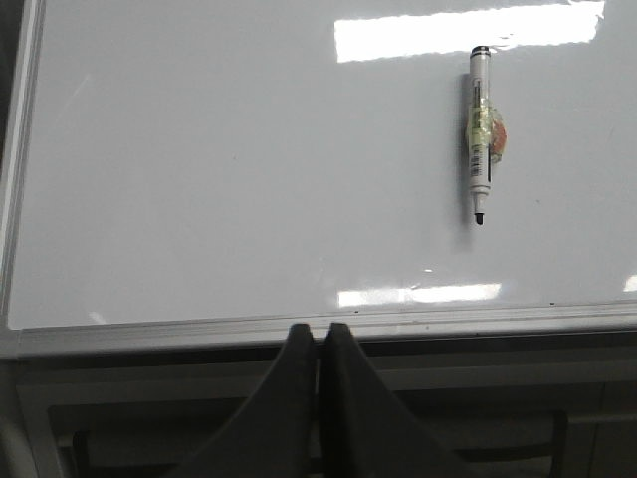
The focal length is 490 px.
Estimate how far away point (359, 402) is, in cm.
8.0
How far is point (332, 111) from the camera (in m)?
0.38
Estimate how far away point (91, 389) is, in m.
0.37
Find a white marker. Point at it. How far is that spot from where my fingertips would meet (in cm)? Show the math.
Where the fingertips would meet: at (317, 358), depth ≈ 11.6 cm
White marker: at (481, 121), depth ≈ 35.3 cm
Forward = object depth - fingertip depth = 35.3 - 11.6 = 23.7 cm
Right of the fingertips ≈ 11.6 cm
Down from the fingertips ≈ -10.2 cm
Straight-line distance = √(forward² + right² + down²) = √(23.7² + 11.6² + (-10.2)²) = 28.3 cm
